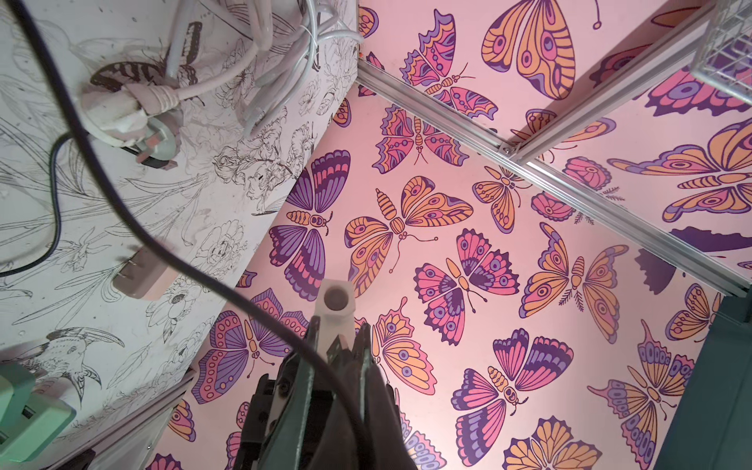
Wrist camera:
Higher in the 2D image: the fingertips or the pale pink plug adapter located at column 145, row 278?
In the 2D image, the pale pink plug adapter located at column 145, row 278 appears higher than the fingertips.
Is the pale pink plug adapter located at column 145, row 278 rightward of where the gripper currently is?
No
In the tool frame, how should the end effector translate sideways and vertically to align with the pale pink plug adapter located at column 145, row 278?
It's 9 in left and 3 in down in the gripper's frame.
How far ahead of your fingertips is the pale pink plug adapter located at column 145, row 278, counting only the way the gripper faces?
About 6 in, forward only.
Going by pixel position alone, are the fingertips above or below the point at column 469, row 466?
In the photo, the fingertips are above the point at column 469, row 466.
